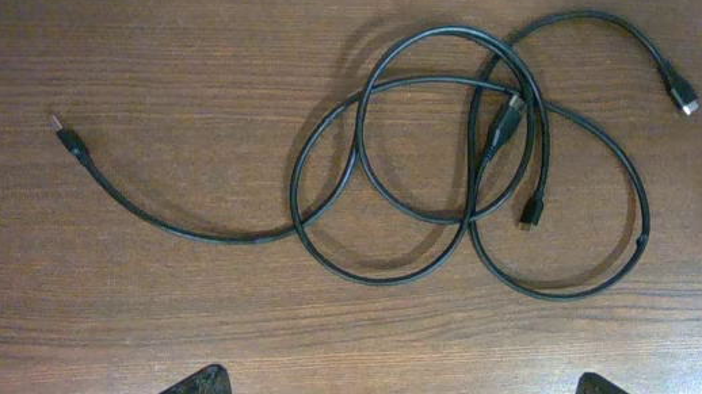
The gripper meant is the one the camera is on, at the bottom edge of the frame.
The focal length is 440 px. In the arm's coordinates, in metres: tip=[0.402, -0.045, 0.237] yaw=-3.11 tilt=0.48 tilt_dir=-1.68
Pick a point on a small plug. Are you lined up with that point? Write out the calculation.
Small plug: at (68, 137)
Spot straight below the gripper: (386, 287)
Offset right in the image: about -0.232 m
Offset up in the image: about 0.108 m
Image right, in the arm's axes = (cos(yaw), sin(yaw)) = (cos(-3.11), sin(-3.11)) = (-1.000, -0.032)
Image up, in the arm's axes = (-sin(yaw), cos(yaw)) = (0.032, -1.000)
Move = offset right * image right + offset up * image up = -0.232 * (-1.000, -0.032) + 0.108 * (0.032, -1.000) = (0.235, -0.101) m
New position = tip + move = (0.402, -0.045) + (0.235, -0.101) = (0.637, -0.146) m
Distance to move = sqrt(0.235^2 + (-0.101)^2) = 0.256 m
Lined up (within 0.02 m)? 0.256 >= 0.02, so no
